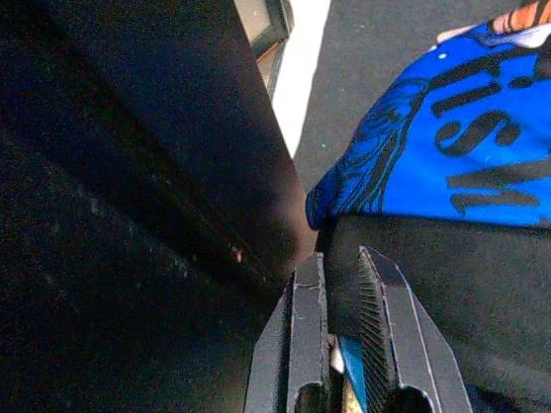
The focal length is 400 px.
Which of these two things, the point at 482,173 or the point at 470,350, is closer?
the point at 470,350

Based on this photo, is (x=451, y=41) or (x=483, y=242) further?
(x=451, y=41)

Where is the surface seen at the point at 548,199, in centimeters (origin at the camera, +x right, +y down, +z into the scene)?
(9.8, -0.3, 14.0)

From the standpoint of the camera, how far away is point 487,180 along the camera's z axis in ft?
0.517

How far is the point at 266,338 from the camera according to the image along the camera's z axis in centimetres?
7.9

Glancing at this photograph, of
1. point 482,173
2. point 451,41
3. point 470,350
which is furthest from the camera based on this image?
point 451,41

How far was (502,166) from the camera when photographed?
0.157 m

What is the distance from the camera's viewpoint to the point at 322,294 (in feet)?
0.293

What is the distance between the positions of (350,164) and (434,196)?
0.218 feet

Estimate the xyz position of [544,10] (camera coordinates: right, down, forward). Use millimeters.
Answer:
(131, -96, 194)

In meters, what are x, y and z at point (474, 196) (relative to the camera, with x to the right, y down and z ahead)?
(0.079, -0.004, 0.157)

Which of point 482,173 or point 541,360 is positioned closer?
point 541,360

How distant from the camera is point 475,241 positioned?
0.492ft

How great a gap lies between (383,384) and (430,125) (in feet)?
0.479

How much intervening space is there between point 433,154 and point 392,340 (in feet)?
0.406

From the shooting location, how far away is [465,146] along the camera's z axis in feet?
0.558

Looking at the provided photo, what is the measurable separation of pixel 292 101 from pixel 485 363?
79.8cm

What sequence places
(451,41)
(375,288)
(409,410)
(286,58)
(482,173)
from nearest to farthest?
1. (409,410)
2. (375,288)
3. (482,173)
4. (451,41)
5. (286,58)

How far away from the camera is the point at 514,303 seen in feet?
0.442

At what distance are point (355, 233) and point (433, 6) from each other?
87.7 cm

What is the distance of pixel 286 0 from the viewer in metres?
0.898

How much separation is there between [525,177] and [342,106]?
0.712 metres

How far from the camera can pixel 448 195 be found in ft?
0.539
